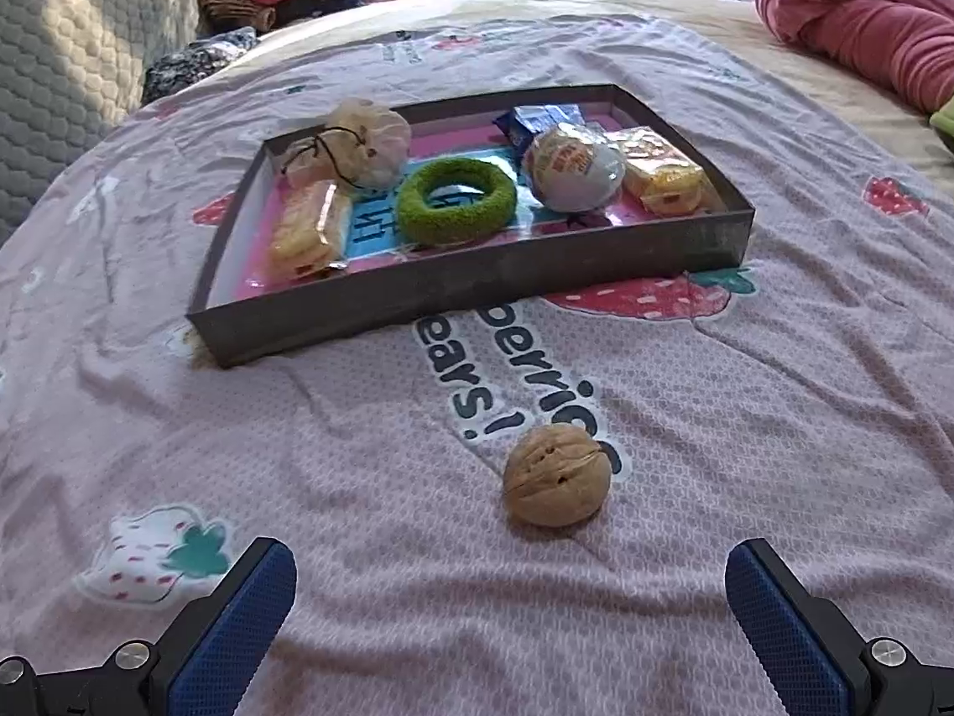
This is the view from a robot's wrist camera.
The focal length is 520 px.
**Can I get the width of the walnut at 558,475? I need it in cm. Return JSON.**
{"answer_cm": 3.4}

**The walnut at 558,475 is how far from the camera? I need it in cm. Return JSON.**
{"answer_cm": 15.6}

